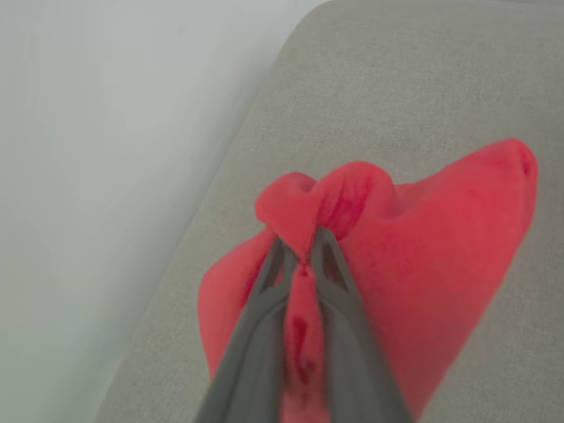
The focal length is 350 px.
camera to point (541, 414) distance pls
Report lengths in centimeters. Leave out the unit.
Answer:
26.4
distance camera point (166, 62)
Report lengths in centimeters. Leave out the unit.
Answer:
50.1
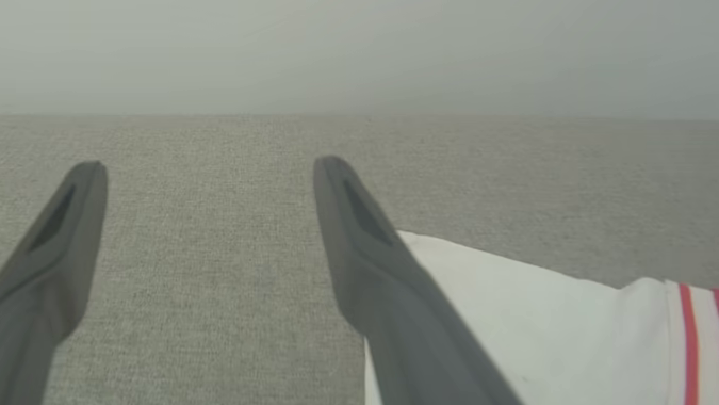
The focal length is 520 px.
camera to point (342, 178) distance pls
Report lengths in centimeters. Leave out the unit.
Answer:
9.7
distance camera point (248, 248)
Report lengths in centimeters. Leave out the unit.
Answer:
25.1
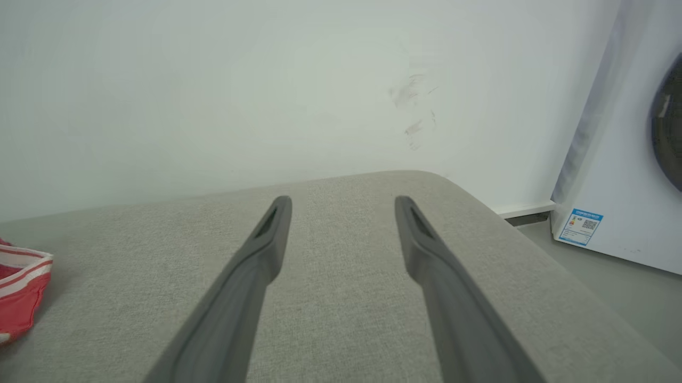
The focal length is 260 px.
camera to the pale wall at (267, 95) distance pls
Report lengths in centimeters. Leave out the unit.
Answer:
53.3
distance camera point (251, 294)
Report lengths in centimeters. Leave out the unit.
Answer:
7.2
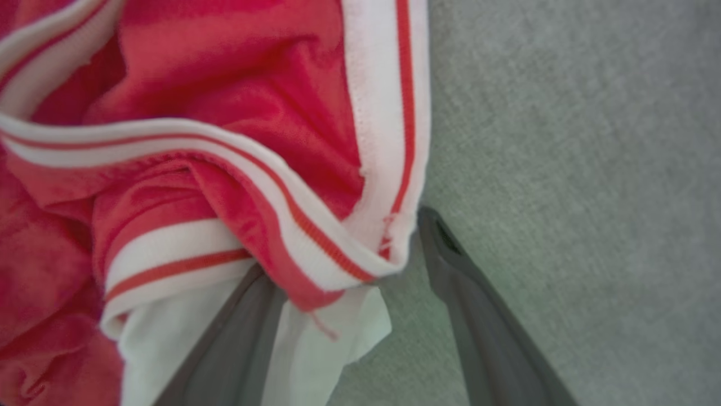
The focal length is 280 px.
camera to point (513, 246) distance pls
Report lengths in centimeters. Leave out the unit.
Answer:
8.8
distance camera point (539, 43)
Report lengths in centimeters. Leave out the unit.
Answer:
7.2
